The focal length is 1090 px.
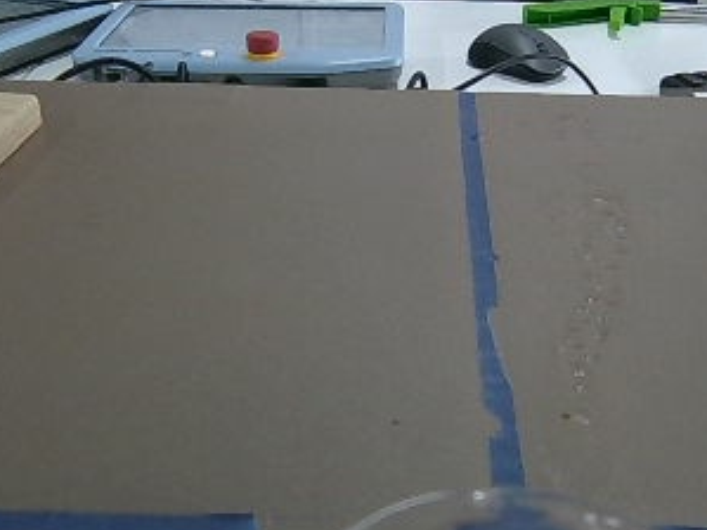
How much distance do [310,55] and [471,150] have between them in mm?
447

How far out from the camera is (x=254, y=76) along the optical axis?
0.959 m

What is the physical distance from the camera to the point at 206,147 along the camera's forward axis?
1.881 ft

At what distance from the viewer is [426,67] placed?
1059mm

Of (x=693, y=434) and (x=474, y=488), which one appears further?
(x=693, y=434)

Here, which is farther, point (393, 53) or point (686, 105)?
point (393, 53)

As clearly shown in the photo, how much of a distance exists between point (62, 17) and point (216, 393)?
812 mm

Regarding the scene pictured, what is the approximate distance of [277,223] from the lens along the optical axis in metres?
0.489

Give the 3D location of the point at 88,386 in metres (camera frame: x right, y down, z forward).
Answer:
(-0.088, 0.041, 0.371)

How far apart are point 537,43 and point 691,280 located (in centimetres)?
63.3

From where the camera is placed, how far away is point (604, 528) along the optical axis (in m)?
0.303

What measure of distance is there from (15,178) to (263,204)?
123mm

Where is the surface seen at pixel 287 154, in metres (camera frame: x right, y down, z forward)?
(-0.034, -0.057, 0.564)

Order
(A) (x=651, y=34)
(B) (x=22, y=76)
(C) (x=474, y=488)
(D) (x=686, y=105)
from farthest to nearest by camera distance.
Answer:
(A) (x=651, y=34) > (B) (x=22, y=76) > (D) (x=686, y=105) > (C) (x=474, y=488)

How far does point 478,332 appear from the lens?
0.404 metres

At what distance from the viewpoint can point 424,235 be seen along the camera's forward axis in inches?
18.79

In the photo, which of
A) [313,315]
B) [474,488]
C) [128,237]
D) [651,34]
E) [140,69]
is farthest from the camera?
[651,34]

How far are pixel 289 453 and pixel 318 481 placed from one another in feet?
0.053

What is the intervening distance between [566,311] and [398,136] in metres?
0.203

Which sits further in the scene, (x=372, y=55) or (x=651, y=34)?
(x=651, y=34)

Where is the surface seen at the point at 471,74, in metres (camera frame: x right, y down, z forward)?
(0.114, -0.184, 1.047)

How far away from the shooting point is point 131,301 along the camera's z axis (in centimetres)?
42.3

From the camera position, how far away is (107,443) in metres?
0.343
